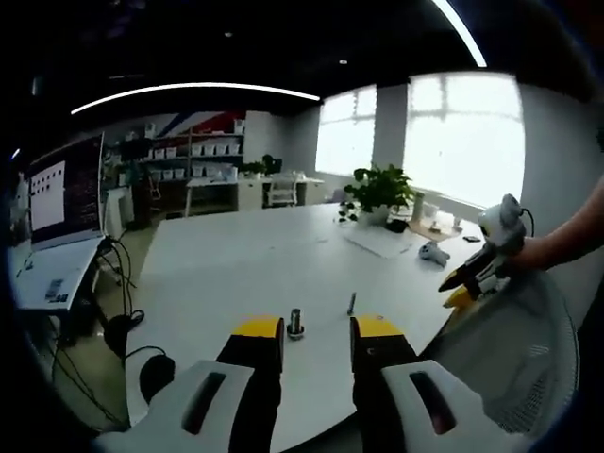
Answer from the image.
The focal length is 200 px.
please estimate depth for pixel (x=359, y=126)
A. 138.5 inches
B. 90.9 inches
A
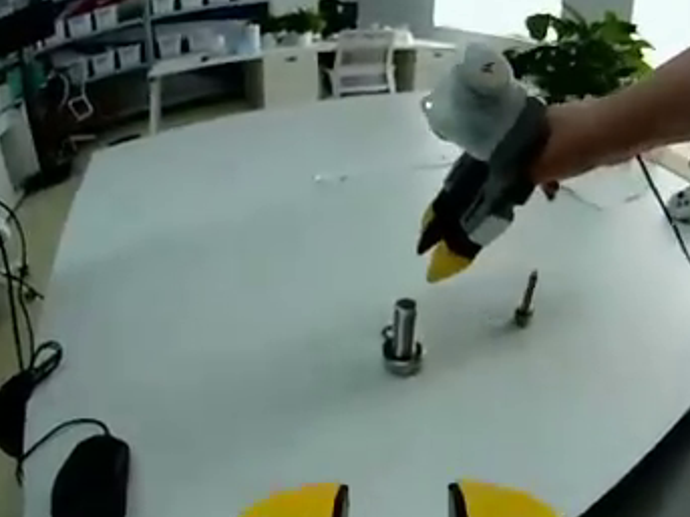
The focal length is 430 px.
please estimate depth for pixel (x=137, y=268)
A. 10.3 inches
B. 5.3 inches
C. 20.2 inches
C
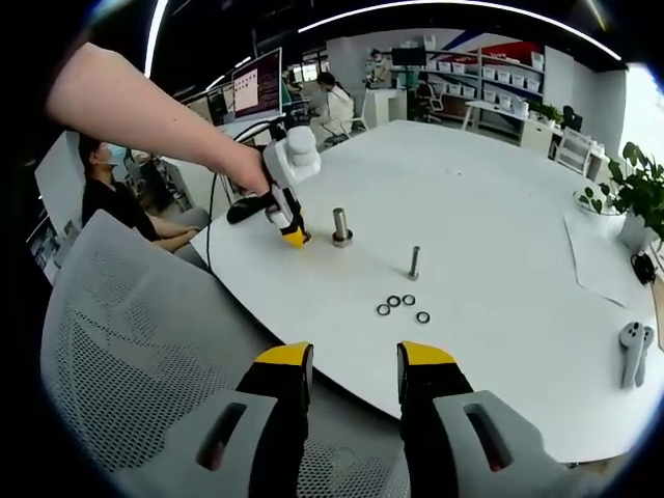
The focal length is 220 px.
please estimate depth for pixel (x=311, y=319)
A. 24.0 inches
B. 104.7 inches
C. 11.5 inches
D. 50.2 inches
C
